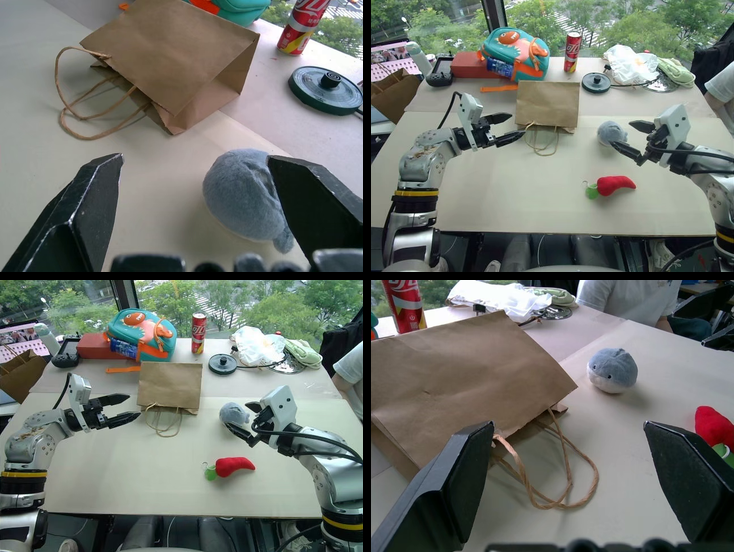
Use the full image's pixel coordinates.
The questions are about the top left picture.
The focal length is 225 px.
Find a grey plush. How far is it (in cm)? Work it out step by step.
Location: (244, 193)
Edges: (228, 151), (255, 240)
Apparent size = sqrt((255 - 228)**2 + (240 - 151)**2) = 93 px
Real size ~ 6.6 cm
Depth = focal length * real size / apparent size = 225 * 6.6 / 93 = 16.0 cm
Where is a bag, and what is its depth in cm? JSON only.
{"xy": [175, 51], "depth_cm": 26.7}
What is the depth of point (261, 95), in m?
0.331
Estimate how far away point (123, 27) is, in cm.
31.5
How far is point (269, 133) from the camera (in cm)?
28.0
